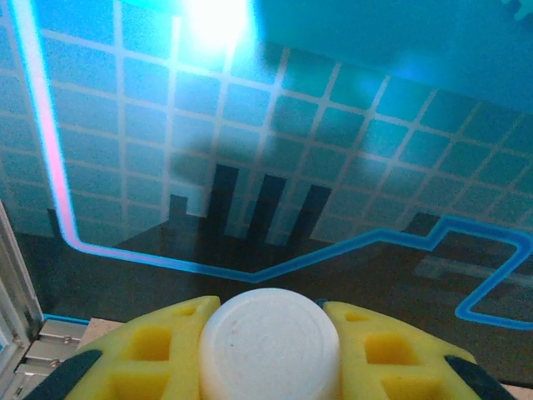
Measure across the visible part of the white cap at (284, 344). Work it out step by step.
Physical size: about 3.0 cm
Opposite edges: (200, 344), (338, 344)
Size in pixels = 338 - 200 = 138 px
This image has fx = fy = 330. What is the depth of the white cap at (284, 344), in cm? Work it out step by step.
Distance = focal length * physical size / size in pixels = 330 * 3.0 / 138 = 7.2 cm
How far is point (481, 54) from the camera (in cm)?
21.9
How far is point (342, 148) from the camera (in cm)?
26.8
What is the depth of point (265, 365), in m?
0.06
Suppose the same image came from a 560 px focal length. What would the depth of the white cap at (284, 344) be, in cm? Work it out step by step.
Distance = focal length * physical size / size in pixels = 560 * 3.0 / 138 = 12.2 cm
